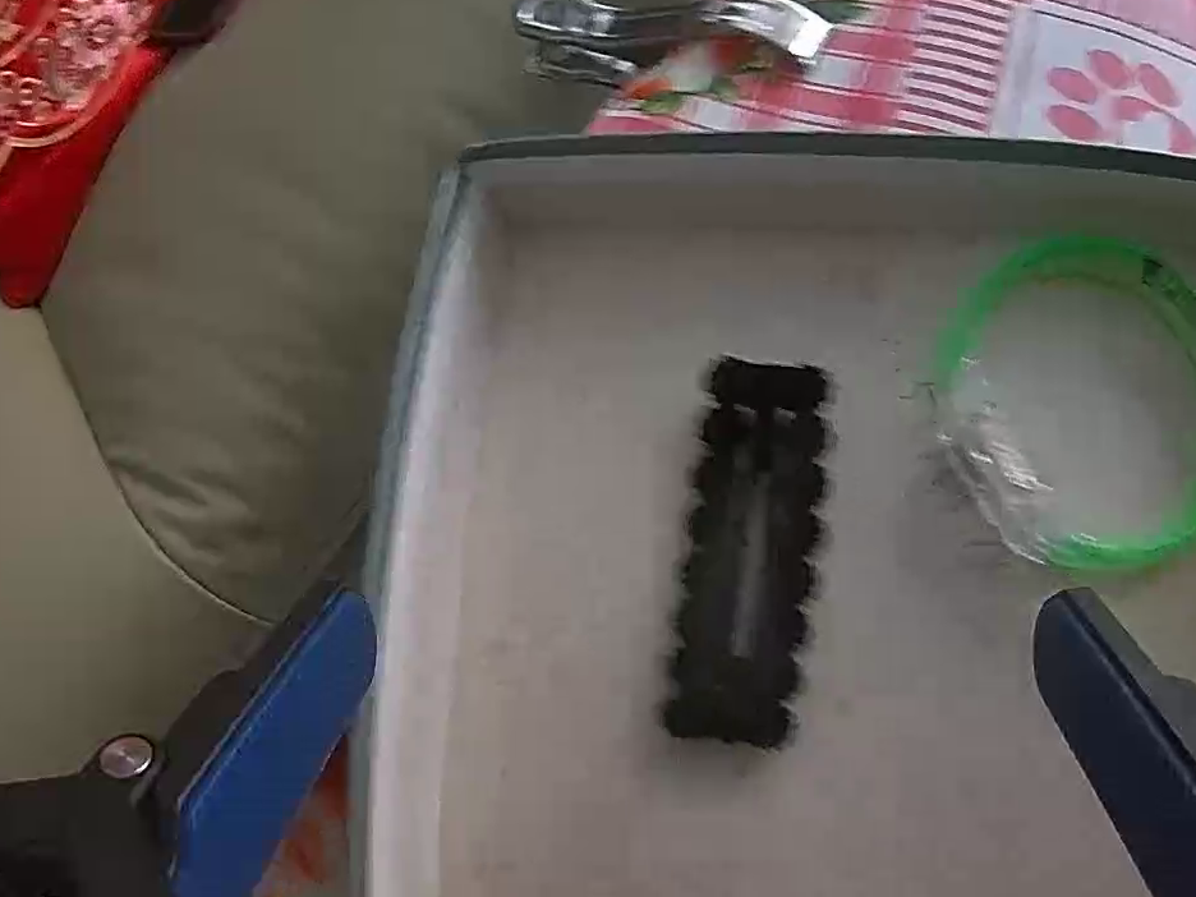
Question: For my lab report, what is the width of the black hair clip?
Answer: About 2.6 centimetres across.

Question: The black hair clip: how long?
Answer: I'd say 8.1 centimetres.

